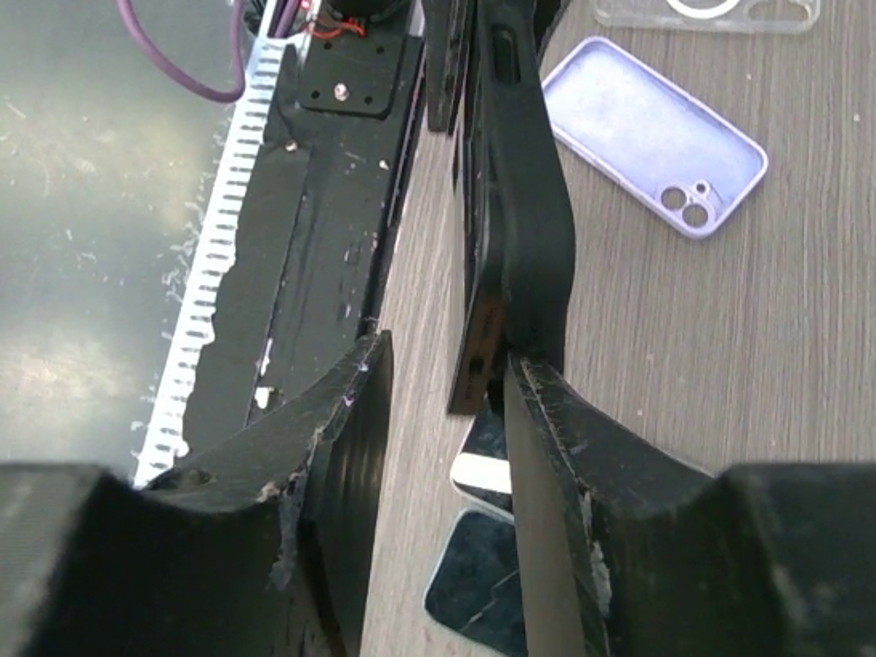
Can you estimate how long the phone case located at 633,124 is? Use cm. Roughly is fine.
Answer:
15
